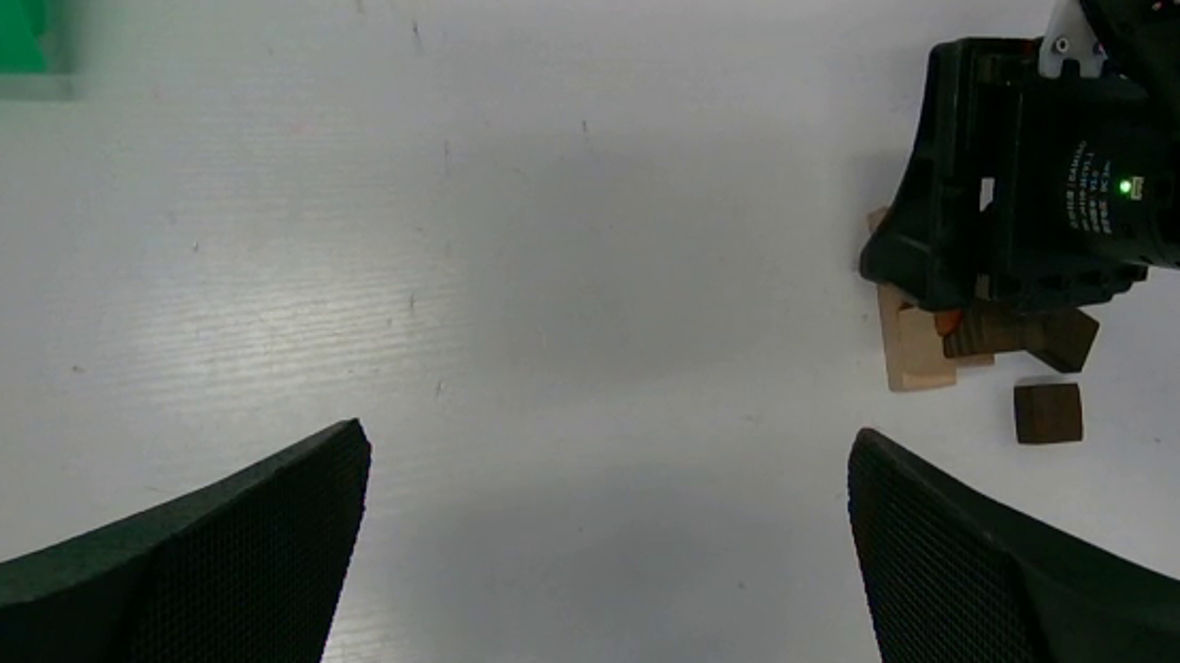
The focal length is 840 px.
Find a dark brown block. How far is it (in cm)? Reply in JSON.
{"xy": [1049, 412], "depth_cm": 41.8}
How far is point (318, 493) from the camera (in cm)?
12.7
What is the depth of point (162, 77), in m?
0.348
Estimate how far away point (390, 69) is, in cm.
37.1
